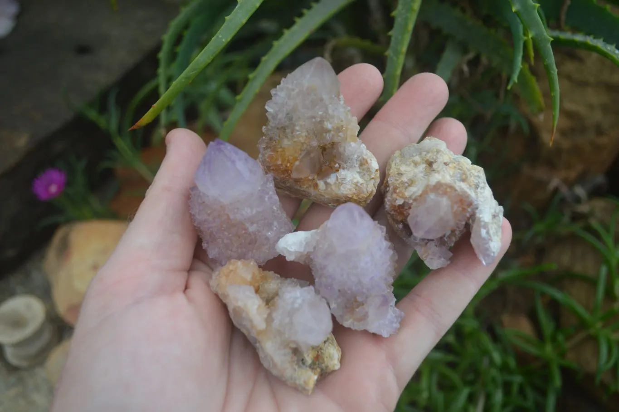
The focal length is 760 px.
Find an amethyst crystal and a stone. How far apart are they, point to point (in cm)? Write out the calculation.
Amethyst crystal: at (350, 269), depth: about 24.9 cm
Stone: at (316, 140), depth: about 26.8 cm
Offset across the image: about 4.5 cm
Depth offset = 26.8 - 24.9 = 1.9 cm
Distance = sqrt(offset across the image^2 + depth offset^2) = sqrt(4.5^2 + 1.9^2) = 4.9 cm
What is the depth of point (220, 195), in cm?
25.1
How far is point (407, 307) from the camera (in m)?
0.26
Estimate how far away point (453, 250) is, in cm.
27.2
